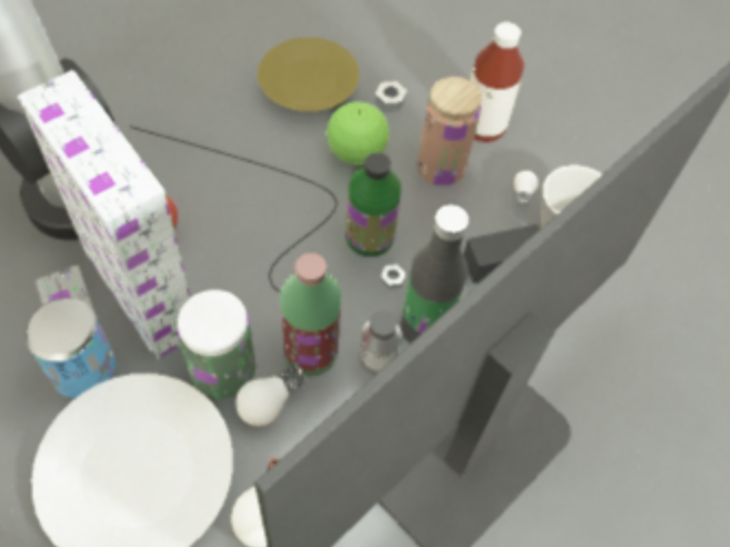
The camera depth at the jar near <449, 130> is 39.5 inches.
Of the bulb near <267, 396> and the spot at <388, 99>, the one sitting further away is the spot at <388, 99>.
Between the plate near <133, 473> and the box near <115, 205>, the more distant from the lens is the plate.
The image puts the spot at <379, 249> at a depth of 40.5 inches.
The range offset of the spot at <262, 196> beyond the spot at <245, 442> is 6.8 inches.
